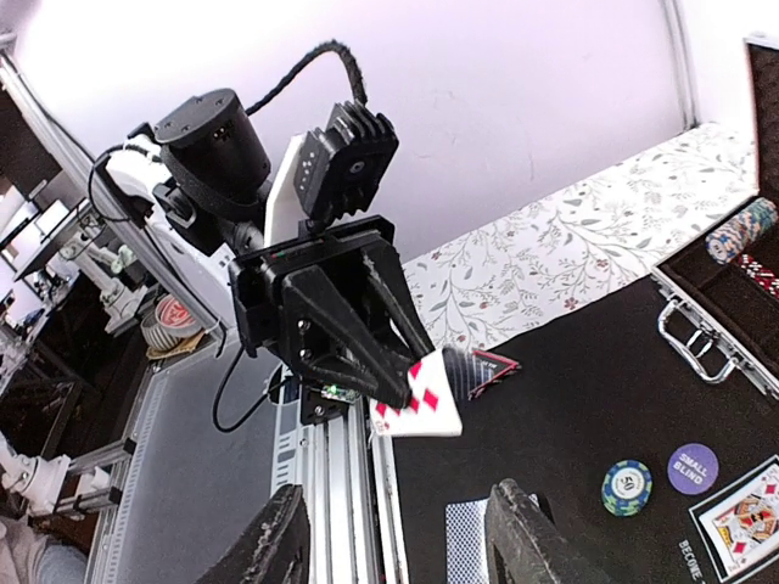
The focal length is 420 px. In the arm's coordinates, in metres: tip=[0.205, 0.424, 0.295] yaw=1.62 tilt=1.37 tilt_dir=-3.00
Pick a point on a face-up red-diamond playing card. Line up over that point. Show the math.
Face-up red-diamond playing card: at (431, 414)
Where the gripper would land: below the image
Error right in the image: about -0.006 m
Error up in the image: about 0.058 m
Image right, in the arm's axes = (cos(yaw), sin(yaw)) = (cos(1.62), sin(1.62)) = (-0.049, 0.999)
Image up, in the arm's axes = (-sin(yaw), cos(yaw)) = (-0.999, -0.049)
Move = error right * image right + error up * image up = -0.006 * (-0.049, 0.999) + 0.058 * (-0.999, -0.049) = (-0.058, -0.009) m
Goal = tip + move = (0.205, 0.424) + (-0.058, -0.009) = (0.147, 0.415) m
Distance to move = sqrt((-0.058)^2 + (-0.009)^2) = 0.059 m
Lined up to begin with (within 0.02 m)? 0.059 >= 0.02, so no
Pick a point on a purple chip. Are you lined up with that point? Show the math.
Purple chip: at (694, 465)
Where the gripper would land: below the image
Error right in the image: about 0.148 m
Error up in the image: about 0.074 m
Image right, in the arm's axes = (cos(yaw), sin(yaw)) = (cos(1.62), sin(1.62)) = (-0.049, 0.999)
Image up, in the arm's axes = (-sin(yaw), cos(yaw)) = (-0.999, -0.049)
Move = error right * image right + error up * image up = 0.148 * (-0.049, 0.999) + 0.074 * (-0.999, -0.049) = (-0.081, 0.144) m
Goal = tip + move = (0.205, 0.424) + (-0.081, 0.144) = (0.124, 0.568) m
Distance to move = sqrt((-0.081)^2 + 0.144^2) = 0.165 m
Lined up (within 0.02 m)? 0.165 >= 0.02, so no
